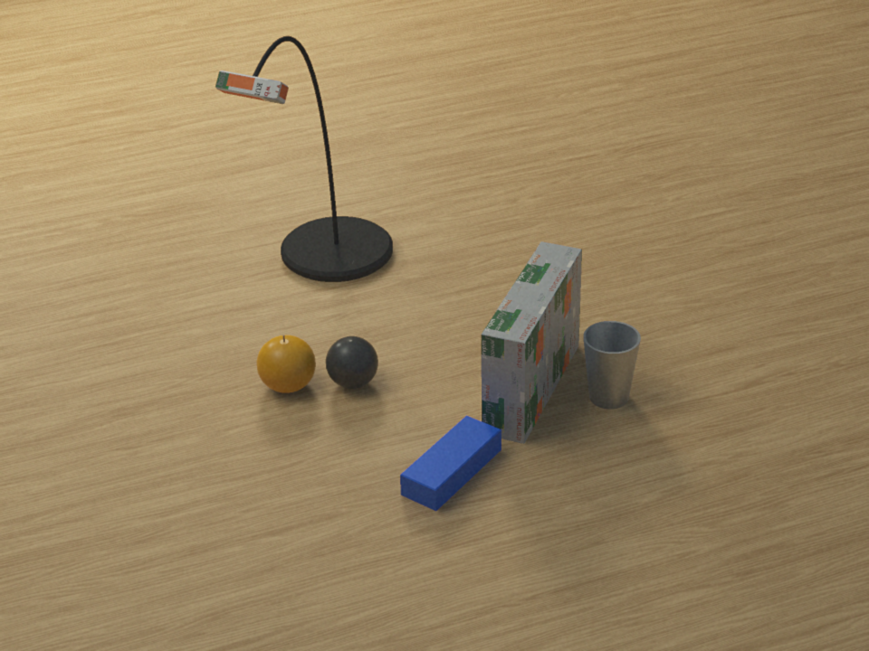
What's the distance to the point at (x=558, y=142) from the camera position? Answer in m. No need to be exact.
Answer:
The point at (x=558, y=142) appears at a camera distance of 2.7m.
Is the point at (x=750, y=320) less than 1m away from where the picture was taken?
Answer:
no
Is the cup at (x=610, y=362) less than 0.9m away from where the picture was taken?
Answer:
no
